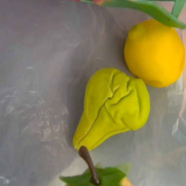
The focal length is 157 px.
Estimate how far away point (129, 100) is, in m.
0.14
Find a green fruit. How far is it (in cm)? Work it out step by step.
Pixel: (112, 105)
Endpoints: (84, 106), (146, 122)
Span in pixels = sqrt((146 - 84)**2 + (122 - 106)**2) = 64 px
Physical span ~ 6.0 cm
Depth = focal length * physical span / span in pixels = 157 * 6.0 / 64 = 14.7 cm
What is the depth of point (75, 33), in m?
0.17
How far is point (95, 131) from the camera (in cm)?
14.6
